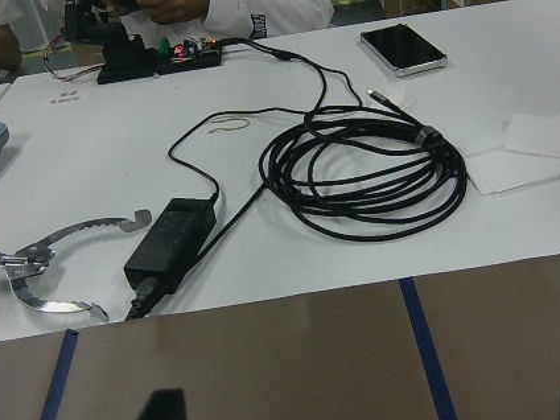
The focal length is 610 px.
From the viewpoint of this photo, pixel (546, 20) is 912 mm away.
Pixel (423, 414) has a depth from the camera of 350 mm.
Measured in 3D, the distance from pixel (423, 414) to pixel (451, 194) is 312 mm.
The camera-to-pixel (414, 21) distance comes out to 986 mm.
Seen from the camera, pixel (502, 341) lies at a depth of 377 mm.
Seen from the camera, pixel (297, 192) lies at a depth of 652 mm.
